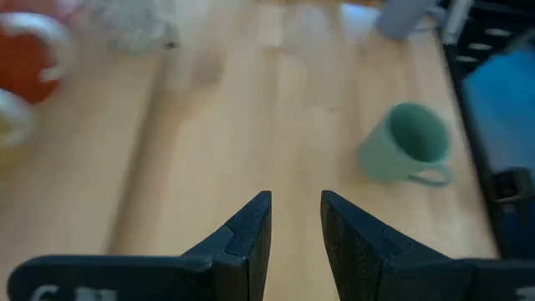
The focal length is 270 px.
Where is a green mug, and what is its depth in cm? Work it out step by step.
Location: (410, 133)
Edge pixels: (403, 179), (411, 103)
Size in pixels = √((411 - 403)² + (179 - 103)²) = 76 px
Physical size ≈ 10.2 cm
Distance from the camera = focal length · physical size / size in pixels = 270 · 10.2 / 76 = 36.2 cm
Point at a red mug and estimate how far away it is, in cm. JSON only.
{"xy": [36, 46], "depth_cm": 27.6}
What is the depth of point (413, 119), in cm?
37.2
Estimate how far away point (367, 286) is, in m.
0.07
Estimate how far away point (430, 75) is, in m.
0.52
